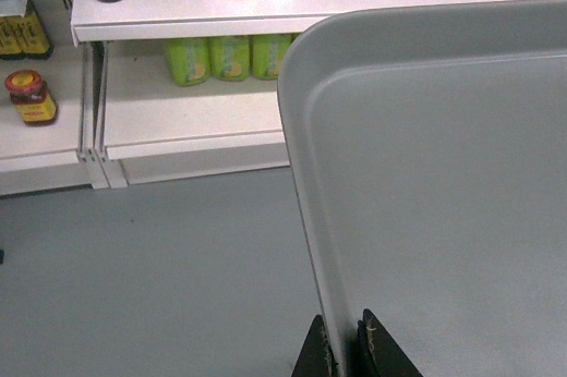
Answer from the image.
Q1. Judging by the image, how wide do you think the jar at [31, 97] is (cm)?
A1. 7.4 cm

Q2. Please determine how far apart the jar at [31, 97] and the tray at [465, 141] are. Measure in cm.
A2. 105.1 cm

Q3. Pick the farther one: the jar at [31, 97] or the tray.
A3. the jar

